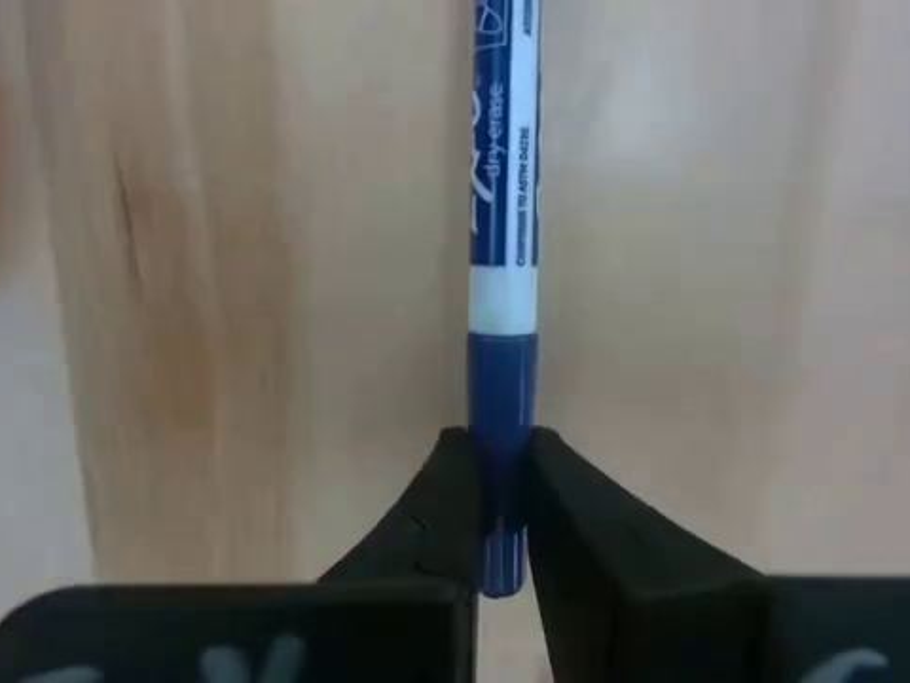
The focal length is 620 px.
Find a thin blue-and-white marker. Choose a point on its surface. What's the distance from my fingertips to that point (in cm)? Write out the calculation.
Where the fingertips would meet: at (500, 450), depth ≈ 10.9 cm
Thin blue-and-white marker: at (505, 209), depth ≈ 9.2 cm
Forward = object depth − fingertip depth = 9.2 − 10.9 = -1.7 cm
Right of the fingertips ≈ -0.1 cm
Down from the fingertips ≈ -3.9 cm
Distance = √(forward² + right² + down²) = √((-1.7)² + (-0.1)² + (-3.9)²) = 4.3 cm
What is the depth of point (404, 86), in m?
0.101
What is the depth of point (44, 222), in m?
0.102
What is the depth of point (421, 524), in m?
0.070
